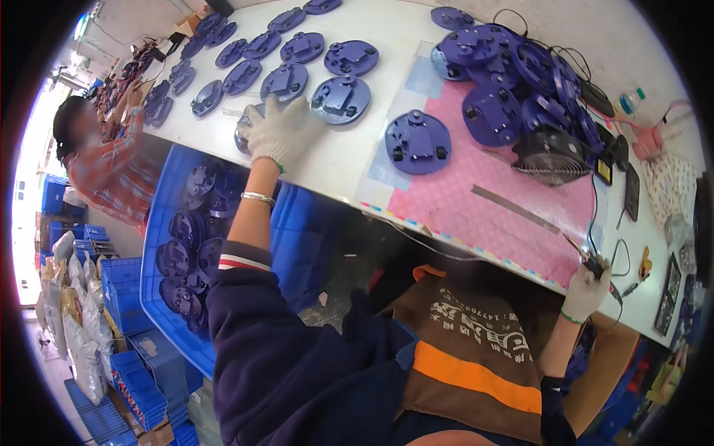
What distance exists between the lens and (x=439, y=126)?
1.093 feet

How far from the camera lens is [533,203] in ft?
1.053

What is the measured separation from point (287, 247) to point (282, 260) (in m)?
0.031

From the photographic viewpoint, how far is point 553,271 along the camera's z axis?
312 mm

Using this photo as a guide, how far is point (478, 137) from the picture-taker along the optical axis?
0.325 metres

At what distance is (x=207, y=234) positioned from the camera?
52.1 centimetres

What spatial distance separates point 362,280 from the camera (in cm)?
106.6

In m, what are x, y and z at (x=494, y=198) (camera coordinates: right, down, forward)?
(0.217, -0.052, 0.334)

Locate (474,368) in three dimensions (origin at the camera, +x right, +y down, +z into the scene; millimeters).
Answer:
(128, 160, 206)

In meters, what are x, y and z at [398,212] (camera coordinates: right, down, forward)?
(0.054, -0.027, 0.356)

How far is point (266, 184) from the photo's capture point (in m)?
0.324

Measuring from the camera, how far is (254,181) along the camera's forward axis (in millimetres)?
323

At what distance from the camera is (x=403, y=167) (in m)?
0.350
